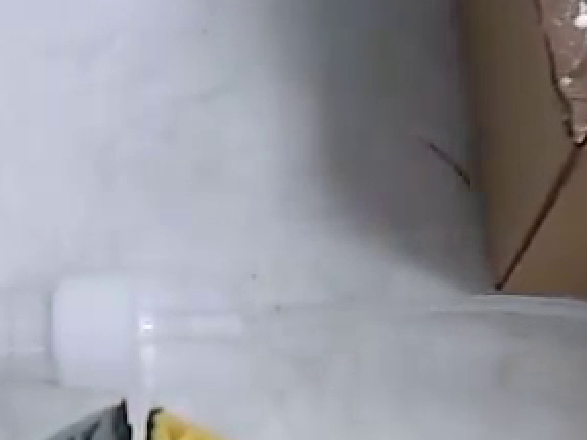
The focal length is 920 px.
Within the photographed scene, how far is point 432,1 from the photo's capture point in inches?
9.36

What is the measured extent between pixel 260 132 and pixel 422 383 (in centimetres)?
6.9

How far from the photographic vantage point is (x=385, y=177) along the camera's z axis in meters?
0.210

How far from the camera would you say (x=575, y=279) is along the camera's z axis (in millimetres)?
193

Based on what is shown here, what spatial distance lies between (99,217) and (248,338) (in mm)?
44

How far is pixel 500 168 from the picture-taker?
196 mm

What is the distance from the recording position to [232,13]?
0.764 feet

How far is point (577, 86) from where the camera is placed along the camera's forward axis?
0.726 feet

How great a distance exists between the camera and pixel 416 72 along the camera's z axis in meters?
0.226

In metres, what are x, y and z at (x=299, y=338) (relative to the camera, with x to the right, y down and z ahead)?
(0.001, 0.024, 0.189)

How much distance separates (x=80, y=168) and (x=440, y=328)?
8.7 cm

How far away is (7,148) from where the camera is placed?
8.25 inches

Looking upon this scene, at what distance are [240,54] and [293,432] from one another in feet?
0.313

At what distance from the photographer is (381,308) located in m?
0.193

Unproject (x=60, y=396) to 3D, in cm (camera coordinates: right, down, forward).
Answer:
(-4.6, 3.5, 18.0)

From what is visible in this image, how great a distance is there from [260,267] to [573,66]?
0.291 feet

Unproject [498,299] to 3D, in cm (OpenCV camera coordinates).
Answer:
(4.2, 1.7, 19.6)

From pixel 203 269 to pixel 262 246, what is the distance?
0.046 ft
